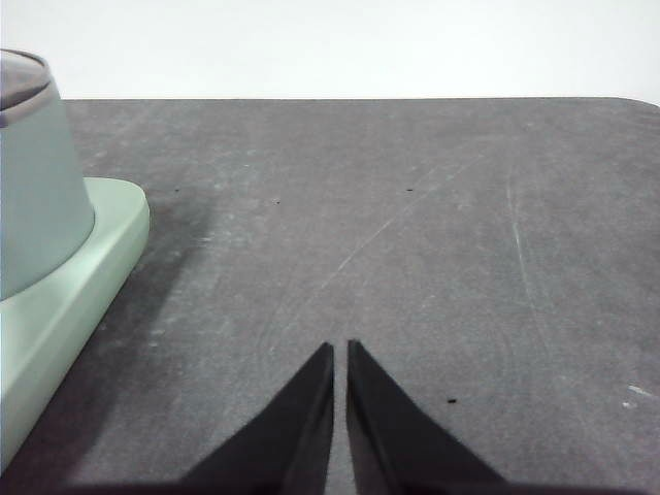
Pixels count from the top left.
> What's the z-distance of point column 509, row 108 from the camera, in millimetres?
641mm
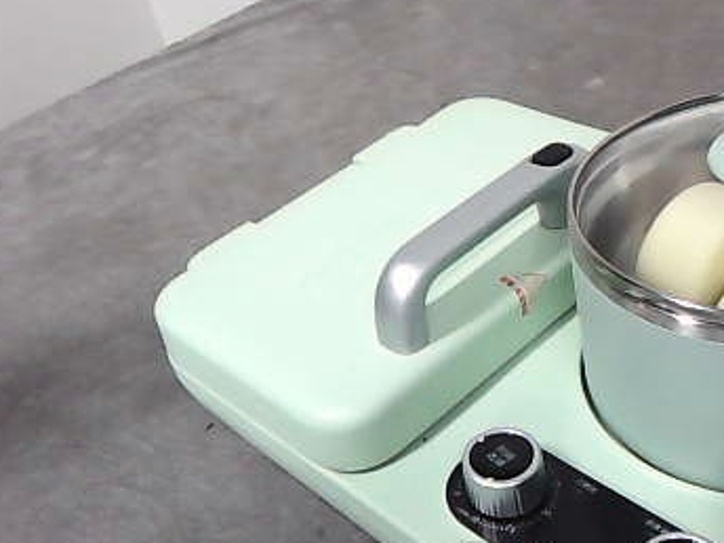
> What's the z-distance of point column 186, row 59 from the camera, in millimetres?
955mm
